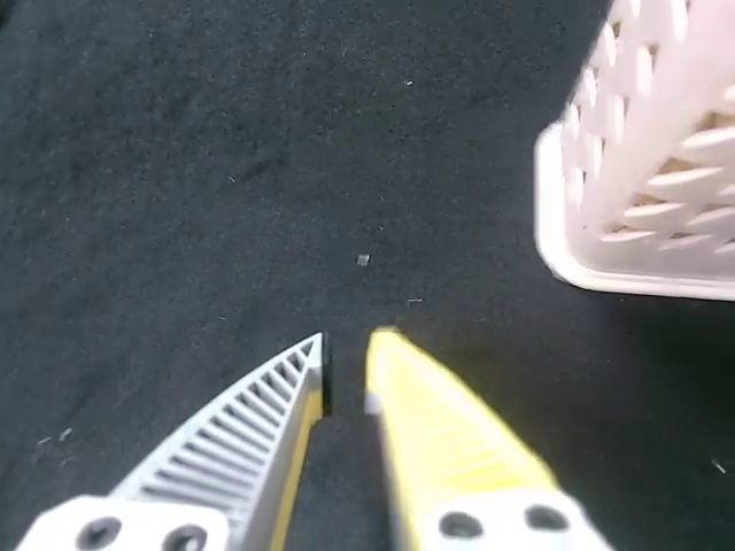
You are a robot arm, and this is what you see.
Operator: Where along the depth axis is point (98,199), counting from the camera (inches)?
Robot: 8.1 in.
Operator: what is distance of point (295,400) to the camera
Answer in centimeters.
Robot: 10.4 cm.
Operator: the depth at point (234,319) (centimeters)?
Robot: 18.1 cm.
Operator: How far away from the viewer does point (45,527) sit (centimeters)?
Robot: 7.0 cm.
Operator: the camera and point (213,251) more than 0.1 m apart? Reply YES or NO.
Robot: YES.
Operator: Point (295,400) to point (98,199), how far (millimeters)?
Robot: 145 mm.
